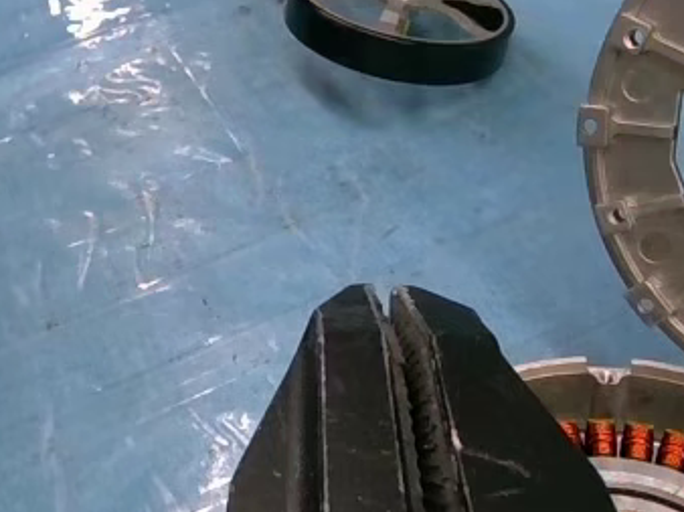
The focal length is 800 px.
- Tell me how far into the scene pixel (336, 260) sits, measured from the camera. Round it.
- Roughly 0.24 m.
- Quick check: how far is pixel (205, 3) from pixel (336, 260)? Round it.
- Roughly 0.19 m.
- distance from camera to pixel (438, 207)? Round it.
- Roughly 0.25 m.
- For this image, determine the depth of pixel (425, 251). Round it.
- Roughly 0.24 m.
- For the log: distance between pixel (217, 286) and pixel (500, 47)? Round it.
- Roughly 0.14 m.
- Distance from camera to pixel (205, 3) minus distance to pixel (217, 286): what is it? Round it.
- Roughly 0.14 m.
